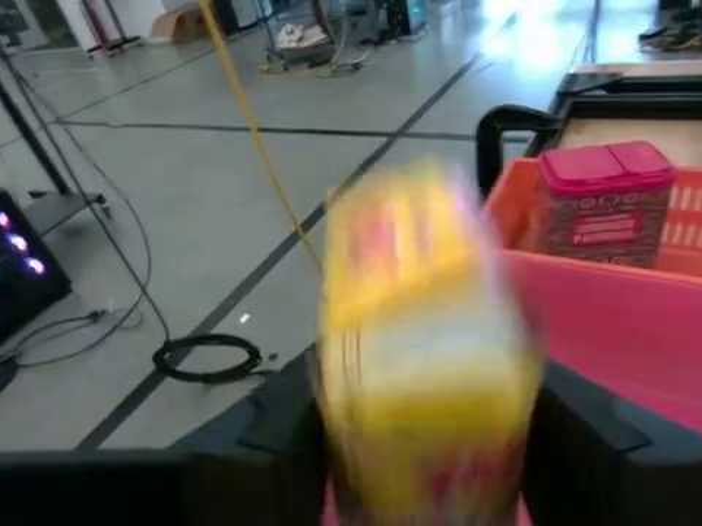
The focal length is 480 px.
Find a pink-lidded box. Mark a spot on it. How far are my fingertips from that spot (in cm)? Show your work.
Where the fingertips would meet: at (410, 350), depth ≈ 11.0 cm
Pink-lidded box: at (607, 197), depth ≈ 25.3 cm
Ahead = object depth − fingertip depth = 25.3 − 11.0 = 14.3 cm
Right of the fingertips ≈ 11.9 cm
Down from the fingertips ≈ -5.6 cm
Total distance = √(ahead² + right² + down²) = √(14.3² + 11.9² + (-5.6)²) = 19.4 cm
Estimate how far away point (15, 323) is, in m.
1.798
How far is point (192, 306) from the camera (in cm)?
172.1
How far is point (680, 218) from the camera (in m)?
0.299
